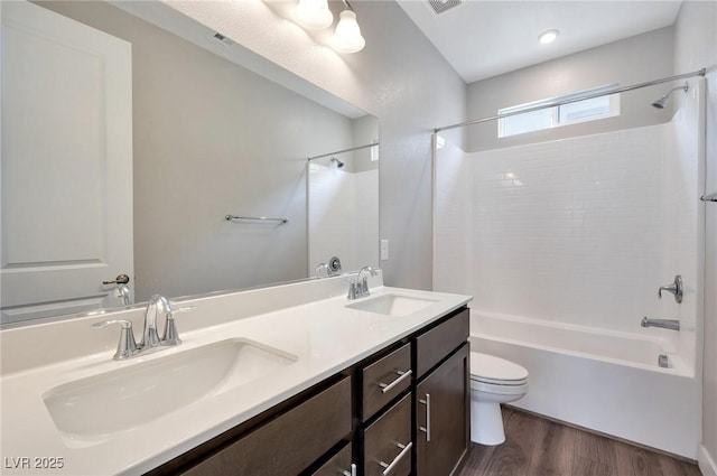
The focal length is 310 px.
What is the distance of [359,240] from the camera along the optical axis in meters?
1.72

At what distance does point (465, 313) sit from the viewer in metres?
1.48

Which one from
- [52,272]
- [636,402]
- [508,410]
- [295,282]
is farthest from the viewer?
[508,410]

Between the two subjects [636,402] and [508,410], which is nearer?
[636,402]

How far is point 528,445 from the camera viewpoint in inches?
69.5

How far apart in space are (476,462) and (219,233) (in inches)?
67.9

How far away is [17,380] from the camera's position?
0.66 metres

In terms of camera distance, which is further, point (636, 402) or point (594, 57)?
point (594, 57)

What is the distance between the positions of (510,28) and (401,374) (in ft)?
8.03

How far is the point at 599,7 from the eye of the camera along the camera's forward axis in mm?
2012

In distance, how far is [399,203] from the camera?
2.01 m

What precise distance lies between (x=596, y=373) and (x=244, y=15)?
2.56m

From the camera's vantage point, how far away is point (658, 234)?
2240 mm

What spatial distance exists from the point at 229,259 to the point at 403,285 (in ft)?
4.10

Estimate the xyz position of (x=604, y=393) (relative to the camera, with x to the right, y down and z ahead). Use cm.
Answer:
(146, 92, 183)

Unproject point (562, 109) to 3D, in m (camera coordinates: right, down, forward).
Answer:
(1.77, -1.11, 2.67)

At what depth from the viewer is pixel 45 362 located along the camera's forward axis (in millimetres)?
721

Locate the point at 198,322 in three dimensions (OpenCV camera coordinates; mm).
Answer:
(-508, 268, 985)

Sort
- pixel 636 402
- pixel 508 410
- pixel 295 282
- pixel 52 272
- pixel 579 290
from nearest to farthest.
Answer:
pixel 52 272
pixel 295 282
pixel 636 402
pixel 508 410
pixel 579 290

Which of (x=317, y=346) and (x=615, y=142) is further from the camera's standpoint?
(x=615, y=142)

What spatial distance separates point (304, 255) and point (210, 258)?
1.42 ft

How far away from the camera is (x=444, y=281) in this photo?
2.56 metres

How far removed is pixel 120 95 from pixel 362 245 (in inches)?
47.3
